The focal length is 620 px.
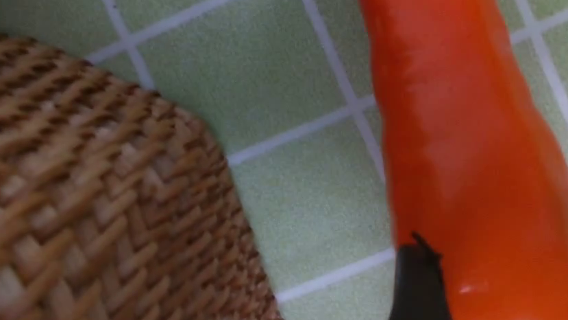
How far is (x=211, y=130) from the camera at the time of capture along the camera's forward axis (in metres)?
0.16

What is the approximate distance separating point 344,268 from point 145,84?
0.223 ft

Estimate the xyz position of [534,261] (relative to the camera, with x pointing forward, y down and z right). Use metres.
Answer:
(0.110, 0.018, 0.045)

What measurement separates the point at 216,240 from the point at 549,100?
0.09m

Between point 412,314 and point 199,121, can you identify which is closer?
point 412,314

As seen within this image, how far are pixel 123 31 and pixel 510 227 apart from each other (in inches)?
4.02

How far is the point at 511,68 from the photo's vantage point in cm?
12.3

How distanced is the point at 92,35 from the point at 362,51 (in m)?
0.07

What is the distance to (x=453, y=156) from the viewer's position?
0.391 ft

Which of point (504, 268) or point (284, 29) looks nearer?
point (504, 268)

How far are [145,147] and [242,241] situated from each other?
3.7 cm

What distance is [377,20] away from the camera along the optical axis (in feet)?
0.42

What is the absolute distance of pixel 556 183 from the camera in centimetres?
11.5

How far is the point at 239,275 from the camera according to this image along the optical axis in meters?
0.15

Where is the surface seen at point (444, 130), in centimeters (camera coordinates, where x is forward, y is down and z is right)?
(12.1, -0.6, 3.2)

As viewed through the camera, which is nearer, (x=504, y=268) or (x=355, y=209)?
(x=504, y=268)

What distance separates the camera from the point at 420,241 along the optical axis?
4.67 inches

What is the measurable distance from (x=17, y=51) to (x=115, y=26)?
0.02m

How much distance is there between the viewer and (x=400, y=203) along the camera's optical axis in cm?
12.4

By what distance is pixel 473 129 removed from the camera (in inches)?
4.69

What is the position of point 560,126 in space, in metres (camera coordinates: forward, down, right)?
(0.144, -0.008, 0.066)
